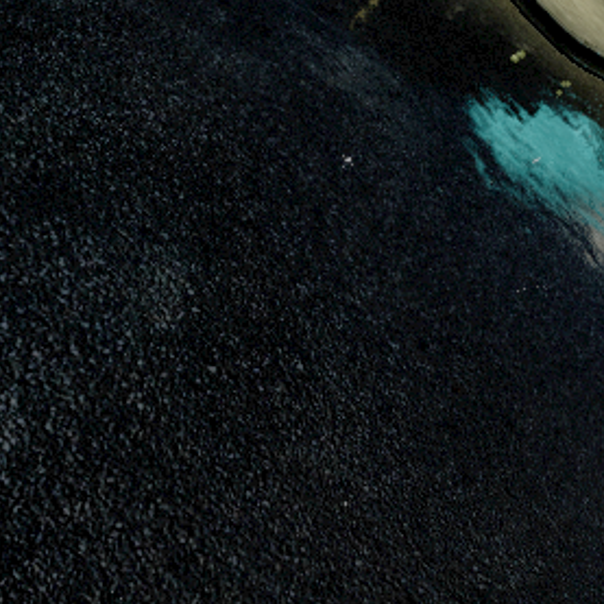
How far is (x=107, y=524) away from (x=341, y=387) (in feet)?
4.90

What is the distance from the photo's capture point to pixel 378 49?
7.25m

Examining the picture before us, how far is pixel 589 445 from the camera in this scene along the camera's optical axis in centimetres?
498

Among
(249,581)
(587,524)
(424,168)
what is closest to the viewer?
(249,581)

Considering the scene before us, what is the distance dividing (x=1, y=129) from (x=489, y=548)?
3.40m

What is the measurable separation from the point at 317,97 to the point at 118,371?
11.1ft

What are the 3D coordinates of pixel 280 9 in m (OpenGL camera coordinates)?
(-0.17, 2.73, -6.48)

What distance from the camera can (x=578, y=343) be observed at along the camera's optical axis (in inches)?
230

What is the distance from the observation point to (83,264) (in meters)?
3.59

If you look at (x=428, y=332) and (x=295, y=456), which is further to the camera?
(x=428, y=332)

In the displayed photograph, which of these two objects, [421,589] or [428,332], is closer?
[421,589]

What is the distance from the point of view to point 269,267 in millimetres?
4277

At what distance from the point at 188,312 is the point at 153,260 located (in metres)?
0.34

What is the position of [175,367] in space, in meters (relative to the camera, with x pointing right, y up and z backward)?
(-0.57, -0.30, -3.50)

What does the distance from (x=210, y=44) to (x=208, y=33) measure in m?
0.14

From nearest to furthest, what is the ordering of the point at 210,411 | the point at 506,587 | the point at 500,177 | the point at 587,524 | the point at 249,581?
the point at 249,581 < the point at 210,411 < the point at 506,587 < the point at 587,524 < the point at 500,177

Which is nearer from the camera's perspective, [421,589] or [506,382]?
[421,589]

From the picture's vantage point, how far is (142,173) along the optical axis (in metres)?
4.18

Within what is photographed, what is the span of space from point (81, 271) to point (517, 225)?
4399 millimetres

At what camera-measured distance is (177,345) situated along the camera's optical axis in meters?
3.59

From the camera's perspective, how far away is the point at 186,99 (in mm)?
4840

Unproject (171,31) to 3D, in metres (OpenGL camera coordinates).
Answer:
(-0.92, 1.99, -5.24)

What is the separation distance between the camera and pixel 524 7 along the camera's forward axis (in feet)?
40.4
